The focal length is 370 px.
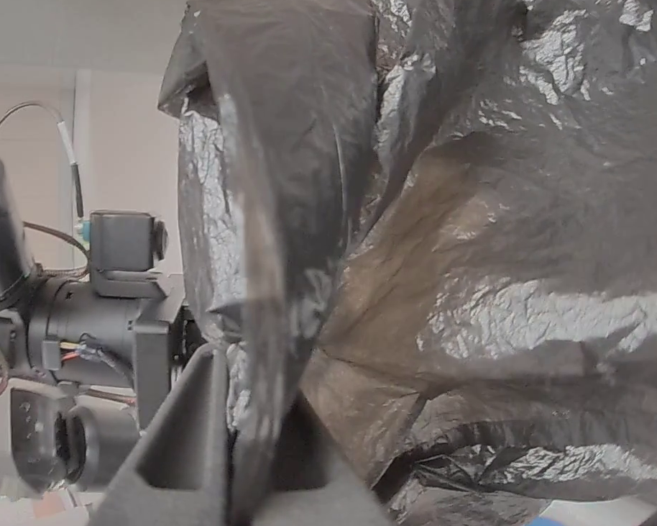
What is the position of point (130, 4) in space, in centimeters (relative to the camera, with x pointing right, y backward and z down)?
(-48.7, -70.1, -64.4)

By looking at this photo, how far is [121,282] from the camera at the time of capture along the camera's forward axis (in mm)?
167

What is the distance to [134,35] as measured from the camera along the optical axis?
0.744 meters

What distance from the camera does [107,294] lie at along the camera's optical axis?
6.59 inches

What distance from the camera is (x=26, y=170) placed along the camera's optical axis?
170.5 centimetres

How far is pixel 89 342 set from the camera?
16.2 centimetres

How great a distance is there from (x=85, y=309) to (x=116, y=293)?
19 millimetres

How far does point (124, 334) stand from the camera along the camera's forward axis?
164 mm

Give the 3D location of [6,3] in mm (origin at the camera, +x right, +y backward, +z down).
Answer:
(-696, -478, -538)

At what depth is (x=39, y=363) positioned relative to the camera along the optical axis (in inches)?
6.51

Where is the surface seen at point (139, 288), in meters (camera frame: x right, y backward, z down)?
(-0.090, -0.169, 0.016)

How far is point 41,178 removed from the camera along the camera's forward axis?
179.6 cm

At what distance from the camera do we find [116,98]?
126.1 cm
